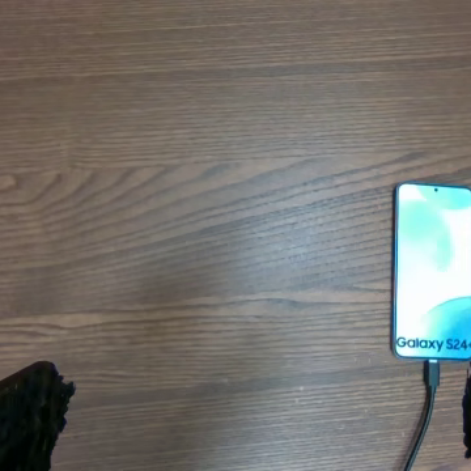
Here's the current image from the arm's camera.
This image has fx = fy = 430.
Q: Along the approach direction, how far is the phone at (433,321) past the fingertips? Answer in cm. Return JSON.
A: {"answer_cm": 23.5}
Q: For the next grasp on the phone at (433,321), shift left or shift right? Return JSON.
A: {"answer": "right"}
